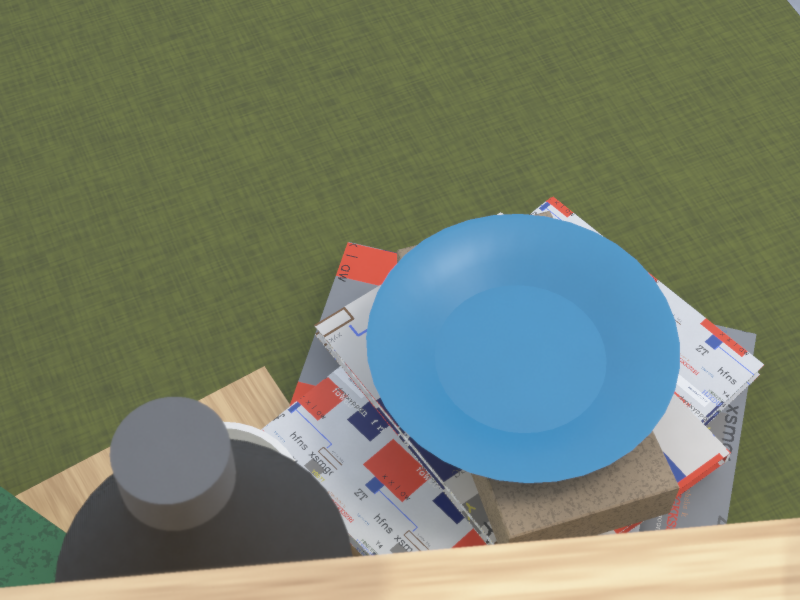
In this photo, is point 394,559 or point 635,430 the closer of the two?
point 394,559

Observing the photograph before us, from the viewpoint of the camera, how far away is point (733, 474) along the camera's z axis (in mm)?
676

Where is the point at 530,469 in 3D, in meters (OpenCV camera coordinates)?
(0.056, 0.072, 0.606)

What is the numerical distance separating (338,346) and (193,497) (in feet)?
1.127

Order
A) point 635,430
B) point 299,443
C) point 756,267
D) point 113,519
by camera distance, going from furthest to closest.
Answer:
point 756,267 → point 299,443 → point 635,430 → point 113,519

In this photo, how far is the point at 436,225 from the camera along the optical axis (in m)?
0.778

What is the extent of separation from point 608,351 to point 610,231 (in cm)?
14.0

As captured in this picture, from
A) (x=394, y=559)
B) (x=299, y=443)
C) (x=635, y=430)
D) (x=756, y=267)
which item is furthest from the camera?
(x=756, y=267)

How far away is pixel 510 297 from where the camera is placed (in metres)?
0.668

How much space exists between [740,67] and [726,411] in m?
0.246

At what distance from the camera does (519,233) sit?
0.674 m

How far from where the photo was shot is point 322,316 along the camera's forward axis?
0.723 meters

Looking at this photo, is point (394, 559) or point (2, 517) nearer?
point (394, 559)

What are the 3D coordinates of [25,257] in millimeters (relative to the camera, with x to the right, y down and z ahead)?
(-201, -23, 765)

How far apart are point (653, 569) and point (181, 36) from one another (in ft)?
2.051

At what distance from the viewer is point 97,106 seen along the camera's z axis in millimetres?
823

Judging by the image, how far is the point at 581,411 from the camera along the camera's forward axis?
0.635 metres

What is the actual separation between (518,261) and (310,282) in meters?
0.134

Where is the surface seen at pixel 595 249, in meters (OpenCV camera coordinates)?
(0.092, -0.024, 0.668)

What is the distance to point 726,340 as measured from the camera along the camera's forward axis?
704 millimetres

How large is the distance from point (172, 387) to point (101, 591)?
0.434 metres

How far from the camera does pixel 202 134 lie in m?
0.812
